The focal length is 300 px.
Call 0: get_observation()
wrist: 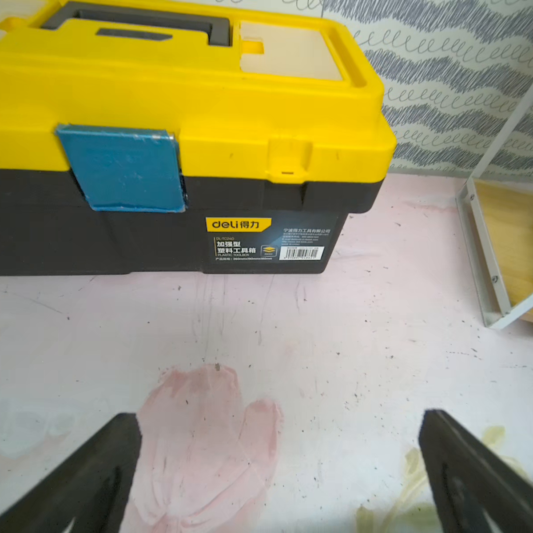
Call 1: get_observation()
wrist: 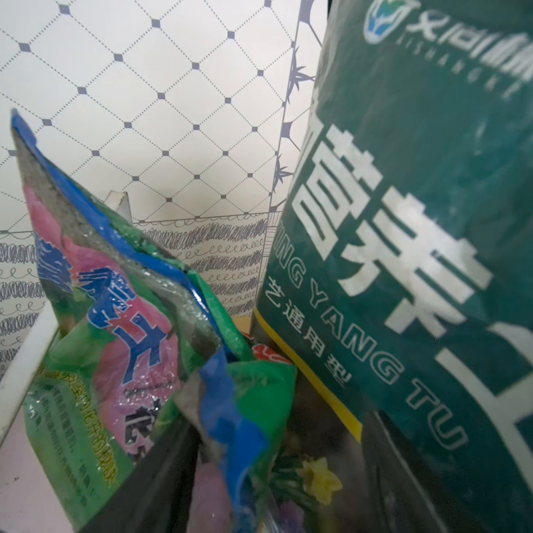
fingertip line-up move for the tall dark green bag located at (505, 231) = 48 mm to the right, 64 mm up
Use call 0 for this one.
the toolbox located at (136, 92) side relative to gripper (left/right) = Left
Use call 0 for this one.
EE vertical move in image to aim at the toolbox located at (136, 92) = Up
